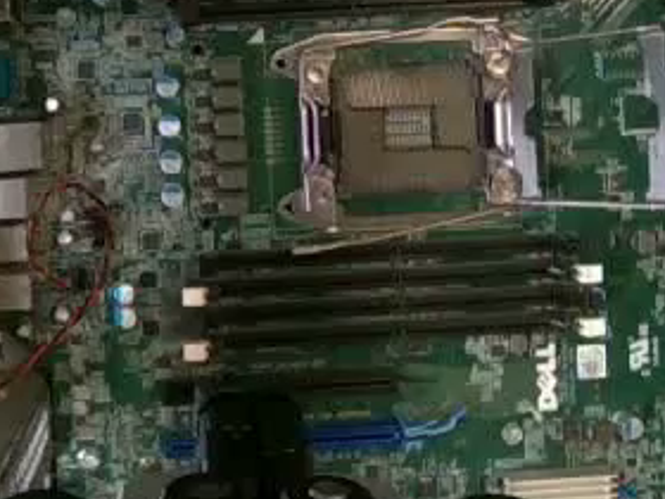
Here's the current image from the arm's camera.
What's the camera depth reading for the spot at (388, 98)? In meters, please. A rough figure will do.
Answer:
0.36 m
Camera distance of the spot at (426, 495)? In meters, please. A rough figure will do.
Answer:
0.39 m
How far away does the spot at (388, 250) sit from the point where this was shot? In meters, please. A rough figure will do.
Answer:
0.37 m
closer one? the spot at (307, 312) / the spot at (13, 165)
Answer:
The spot at (13, 165)
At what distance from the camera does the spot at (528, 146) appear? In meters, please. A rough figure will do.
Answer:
0.36 m
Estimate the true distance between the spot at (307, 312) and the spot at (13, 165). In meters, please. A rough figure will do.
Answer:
0.13 m
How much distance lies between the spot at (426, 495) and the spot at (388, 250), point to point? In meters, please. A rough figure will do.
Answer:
0.10 m
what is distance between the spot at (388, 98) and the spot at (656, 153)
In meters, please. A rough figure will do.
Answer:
0.10 m
